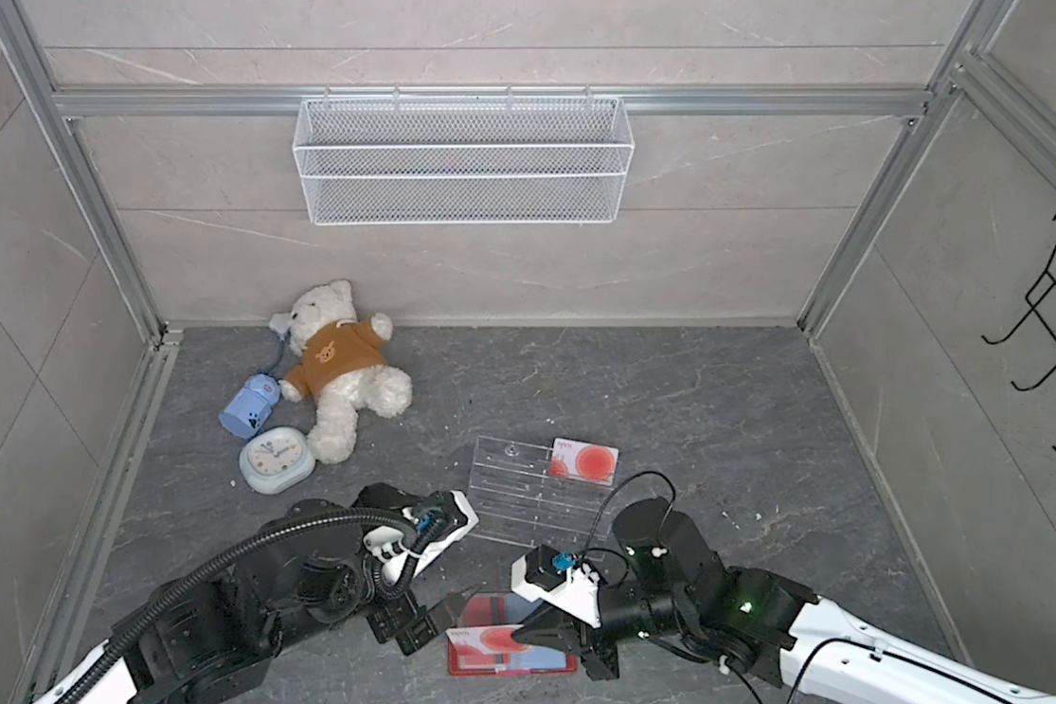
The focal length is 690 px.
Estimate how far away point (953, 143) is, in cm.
95.4
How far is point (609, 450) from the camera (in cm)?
93.0
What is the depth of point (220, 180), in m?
1.045
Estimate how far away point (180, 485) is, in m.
1.028
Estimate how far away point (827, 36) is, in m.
0.890
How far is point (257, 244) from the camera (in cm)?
113.3
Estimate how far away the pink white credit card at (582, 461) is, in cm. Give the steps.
Edges: (549, 455), (616, 467)
Physical span: about 9.1 cm
Apparent span = sqrt((616 - 549)^2 + (467 - 455)^2) = 68 px
Depth = focal length * physical span / apparent span = 690 * 9.1 / 68 = 92.3 cm
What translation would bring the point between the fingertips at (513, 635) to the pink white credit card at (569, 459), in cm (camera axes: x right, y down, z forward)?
9.6, -16.1, 21.7
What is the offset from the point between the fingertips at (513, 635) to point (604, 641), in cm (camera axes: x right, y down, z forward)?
8.1, -1.6, -6.3
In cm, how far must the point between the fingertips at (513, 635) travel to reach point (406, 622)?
20.6
